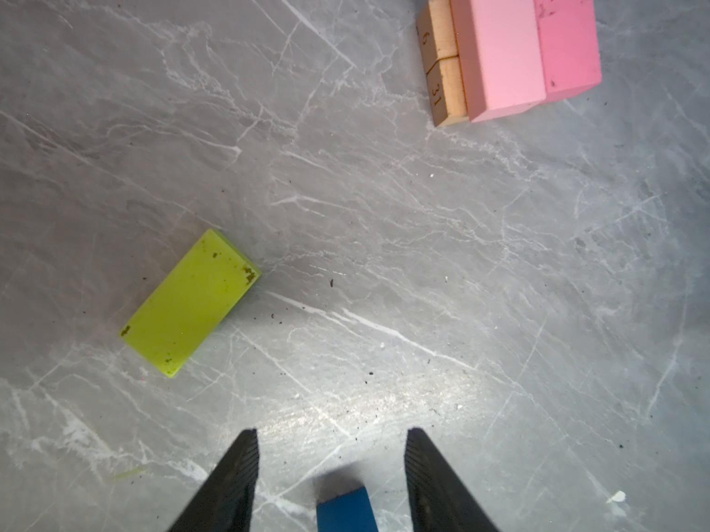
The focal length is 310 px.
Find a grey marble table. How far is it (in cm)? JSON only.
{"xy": [428, 239], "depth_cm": 16.8}
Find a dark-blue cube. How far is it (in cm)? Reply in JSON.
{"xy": [346, 521], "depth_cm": 15.9}
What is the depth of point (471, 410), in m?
0.180
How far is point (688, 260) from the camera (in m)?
0.191
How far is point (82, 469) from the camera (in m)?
0.154
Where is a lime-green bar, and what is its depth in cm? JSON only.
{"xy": [190, 302], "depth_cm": 14.0}
